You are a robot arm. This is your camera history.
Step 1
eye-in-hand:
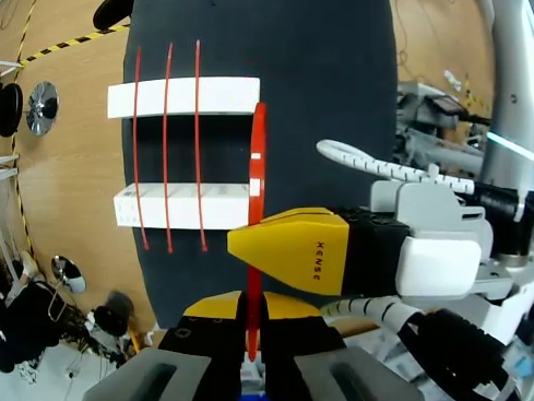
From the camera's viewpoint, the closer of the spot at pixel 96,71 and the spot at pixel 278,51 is the spot at pixel 278,51.
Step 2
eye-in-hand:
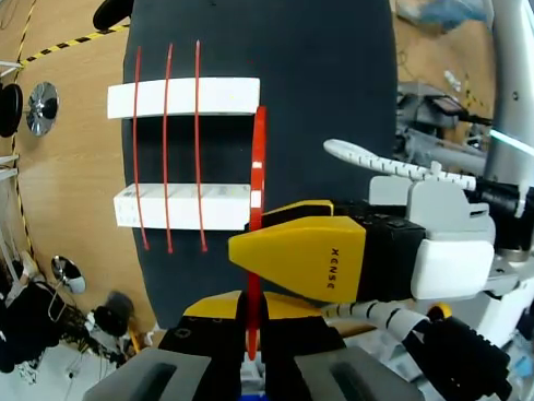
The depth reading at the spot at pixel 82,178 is 113 centimeters.
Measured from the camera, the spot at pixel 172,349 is 5 centimeters away.
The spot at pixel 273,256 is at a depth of 8 centimeters.
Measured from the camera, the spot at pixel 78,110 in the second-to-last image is 99 centimeters away.
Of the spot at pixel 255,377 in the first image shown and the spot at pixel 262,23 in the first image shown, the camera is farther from the spot at pixel 255,377 in the first image shown.
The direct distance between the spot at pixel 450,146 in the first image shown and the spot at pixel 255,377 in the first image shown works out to 212 centimeters.
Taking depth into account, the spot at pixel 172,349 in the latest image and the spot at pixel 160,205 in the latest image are 38 centimeters apart.
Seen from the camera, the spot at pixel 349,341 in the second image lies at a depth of 187 centimeters.
